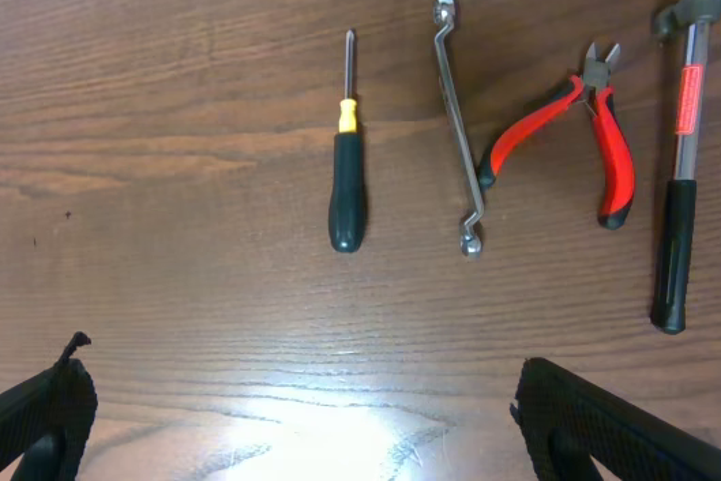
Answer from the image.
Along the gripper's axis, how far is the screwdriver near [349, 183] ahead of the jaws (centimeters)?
19.5 centimeters ahead.
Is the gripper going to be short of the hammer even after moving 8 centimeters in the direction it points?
Yes.
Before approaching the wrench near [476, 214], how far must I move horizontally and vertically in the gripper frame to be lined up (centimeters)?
It's 10.5 centimeters right and 2.9 centimeters down in the gripper's frame.
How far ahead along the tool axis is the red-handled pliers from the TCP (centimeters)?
19.5 centimeters in the pointing direction.
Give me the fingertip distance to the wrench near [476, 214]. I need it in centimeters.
20.7 centimeters in a straight line.
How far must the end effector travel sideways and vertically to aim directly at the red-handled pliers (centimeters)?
Shift 16.4 centimeters right and 4.5 centimeters up.
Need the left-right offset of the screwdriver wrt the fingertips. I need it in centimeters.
Something like 2.9 centimeters right.
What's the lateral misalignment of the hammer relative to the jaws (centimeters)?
Looks like 20.0 centimeters right.
